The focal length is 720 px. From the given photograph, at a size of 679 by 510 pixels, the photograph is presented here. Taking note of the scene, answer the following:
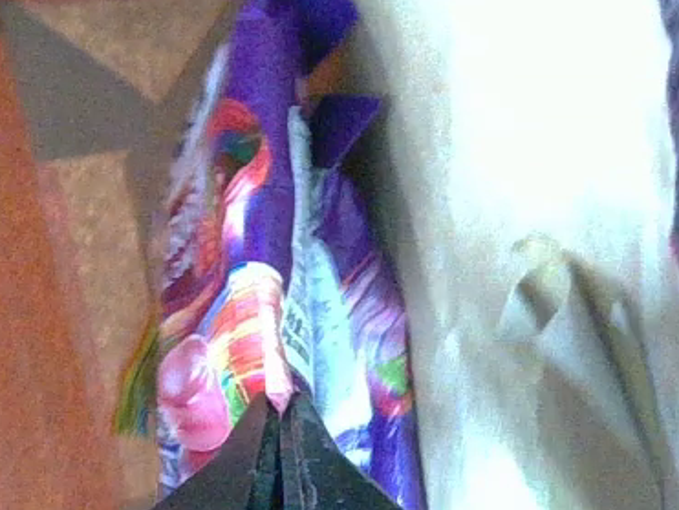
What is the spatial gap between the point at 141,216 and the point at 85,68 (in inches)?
2.69

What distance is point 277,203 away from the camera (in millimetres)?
155

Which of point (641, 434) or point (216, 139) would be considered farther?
point (216, 139)

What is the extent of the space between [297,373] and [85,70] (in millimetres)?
214

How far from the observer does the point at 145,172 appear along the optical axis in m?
0.33

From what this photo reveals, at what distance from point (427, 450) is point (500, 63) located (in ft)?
0.34

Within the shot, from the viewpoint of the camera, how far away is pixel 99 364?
1.101ft

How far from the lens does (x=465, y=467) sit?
0.553 feet

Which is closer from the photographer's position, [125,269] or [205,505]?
[205,505]

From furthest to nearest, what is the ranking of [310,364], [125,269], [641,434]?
[125,269], [310,364], [641,434]

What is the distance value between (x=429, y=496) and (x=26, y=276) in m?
0.18

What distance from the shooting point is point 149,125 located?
0.32 metres

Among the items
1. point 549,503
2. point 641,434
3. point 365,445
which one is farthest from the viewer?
point 365,445

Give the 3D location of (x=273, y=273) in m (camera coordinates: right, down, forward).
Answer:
(-0.014, 0.004, 0.149)

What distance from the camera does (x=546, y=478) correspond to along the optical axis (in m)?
0.13

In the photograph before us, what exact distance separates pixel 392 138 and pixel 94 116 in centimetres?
17.8

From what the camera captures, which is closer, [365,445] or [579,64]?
[579,64]

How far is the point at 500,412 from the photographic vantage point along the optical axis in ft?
0.48

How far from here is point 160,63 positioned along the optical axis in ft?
1.03

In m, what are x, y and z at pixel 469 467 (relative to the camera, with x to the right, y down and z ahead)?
(0.030, 0.050, 0.166)

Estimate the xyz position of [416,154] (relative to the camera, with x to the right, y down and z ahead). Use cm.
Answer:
(1.8, -2.3, 17.1)

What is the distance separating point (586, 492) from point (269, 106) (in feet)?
0.34

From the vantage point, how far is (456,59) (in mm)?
145
